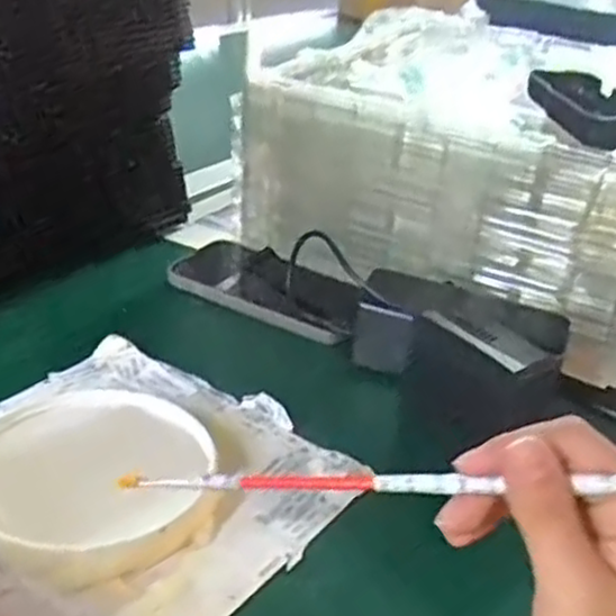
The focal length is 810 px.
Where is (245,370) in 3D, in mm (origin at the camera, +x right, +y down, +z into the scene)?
(-45, 45, 586)

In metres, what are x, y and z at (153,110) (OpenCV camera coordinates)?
(-0.118, -0.151, 0.643)

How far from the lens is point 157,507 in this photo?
0.39m

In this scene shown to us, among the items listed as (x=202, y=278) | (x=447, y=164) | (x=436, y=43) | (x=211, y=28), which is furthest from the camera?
(x=211, y=28)

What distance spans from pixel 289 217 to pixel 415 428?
0.22 meters

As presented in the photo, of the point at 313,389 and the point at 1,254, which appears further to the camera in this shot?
the point at 1,254

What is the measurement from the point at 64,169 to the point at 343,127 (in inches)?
8.42

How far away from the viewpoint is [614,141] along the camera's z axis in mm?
546

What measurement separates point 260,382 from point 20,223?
0.699 ft

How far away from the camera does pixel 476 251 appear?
0.56 metres

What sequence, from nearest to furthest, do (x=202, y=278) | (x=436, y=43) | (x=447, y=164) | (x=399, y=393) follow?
1. (x=399, y=393)
2. (x=447, y=164)
3. (x=202, y=278)
4. (x=436, y=43)

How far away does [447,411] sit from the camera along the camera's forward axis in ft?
1.49

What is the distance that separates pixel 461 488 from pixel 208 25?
56.78 inches

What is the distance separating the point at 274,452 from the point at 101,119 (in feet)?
1.04

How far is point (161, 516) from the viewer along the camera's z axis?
38.6 centimetres

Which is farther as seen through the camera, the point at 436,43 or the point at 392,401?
the point at 436,43

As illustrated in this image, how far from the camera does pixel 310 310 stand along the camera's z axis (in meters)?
0.55

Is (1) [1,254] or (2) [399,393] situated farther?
(1) [1,254]

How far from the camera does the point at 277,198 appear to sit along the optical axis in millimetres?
628

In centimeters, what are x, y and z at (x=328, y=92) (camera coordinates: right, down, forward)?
(1.5, -14.7, 56.9)

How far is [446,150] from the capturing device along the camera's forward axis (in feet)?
1.74

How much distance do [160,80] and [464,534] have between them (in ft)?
1.50

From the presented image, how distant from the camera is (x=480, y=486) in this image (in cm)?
28.5
